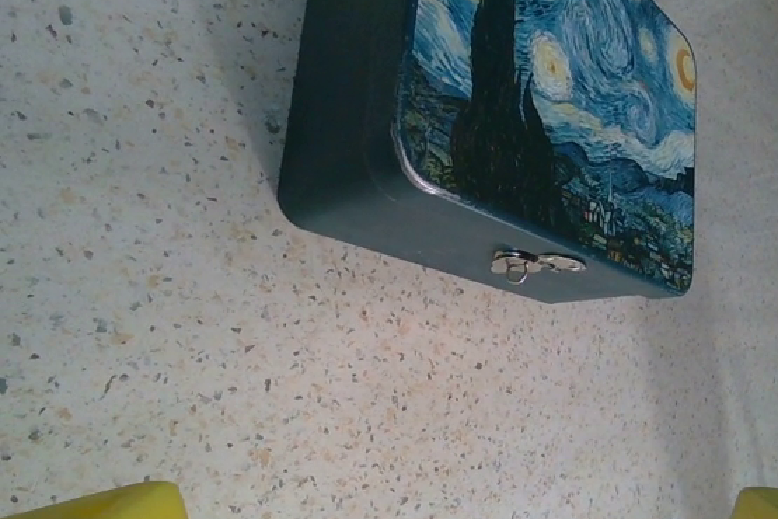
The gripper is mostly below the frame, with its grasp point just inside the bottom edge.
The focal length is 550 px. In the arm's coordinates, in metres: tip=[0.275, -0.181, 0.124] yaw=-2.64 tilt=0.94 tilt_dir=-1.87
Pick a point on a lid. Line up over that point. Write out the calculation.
Lid: at (547, 115)
Where the gripper would land: (211, 449)
Offset right in the image: about 0.076 m
Offset up in the image: about 0.111 m
Image right, in the arm's axes = (cos(yaw), sin(yaw)) = (cos(-2.64), sin(-2.64)) = (-0.877, -0.481)
Image up, in the arm's axes = (-sin(yaw), cos(yaw)) = (0.481, -0.877)
Move = offset right * image right + offset up * image up = 0.076 * (-0.877, -0.481) + 0.111 * (0.481, -0.877) = (-0.013, -0.134) m
New position = tip + move = (0.275, -0.181) + (-0.013, -0.134) = (0.262, -0.315) m
Distance to move = sqrt((-0.013)^2 + (-0.134)^2) = 0.135 m
Lined up already (within 0.02 m)? 0.135 >= 0.02, so no
